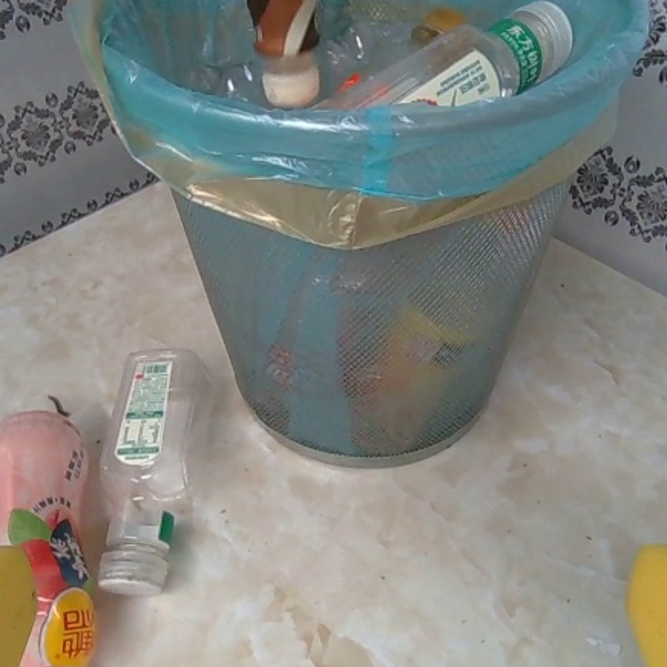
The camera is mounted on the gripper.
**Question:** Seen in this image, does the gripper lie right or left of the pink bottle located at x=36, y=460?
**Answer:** right

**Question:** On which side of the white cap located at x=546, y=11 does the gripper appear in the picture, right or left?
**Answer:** left

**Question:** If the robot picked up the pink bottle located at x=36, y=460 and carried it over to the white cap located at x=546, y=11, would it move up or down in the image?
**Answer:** up

